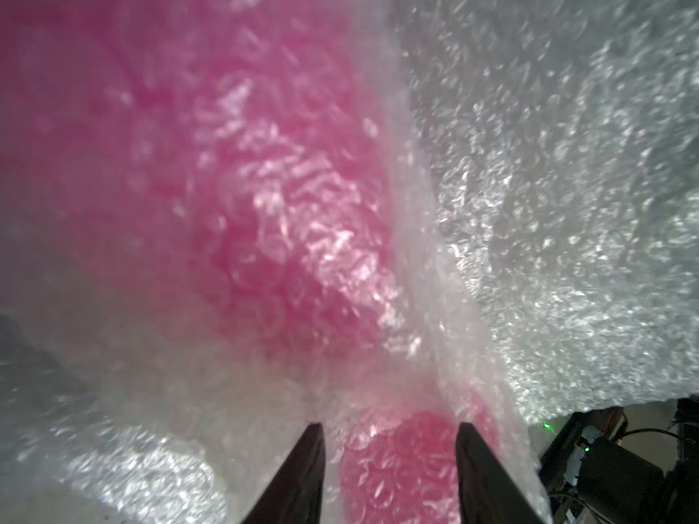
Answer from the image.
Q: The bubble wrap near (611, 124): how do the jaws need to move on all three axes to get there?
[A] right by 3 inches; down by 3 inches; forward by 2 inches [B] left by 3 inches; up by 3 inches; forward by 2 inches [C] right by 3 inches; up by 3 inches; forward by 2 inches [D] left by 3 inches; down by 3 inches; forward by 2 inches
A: C
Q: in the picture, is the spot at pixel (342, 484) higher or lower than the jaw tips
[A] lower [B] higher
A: A
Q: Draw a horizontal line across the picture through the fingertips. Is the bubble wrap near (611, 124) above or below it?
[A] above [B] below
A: A
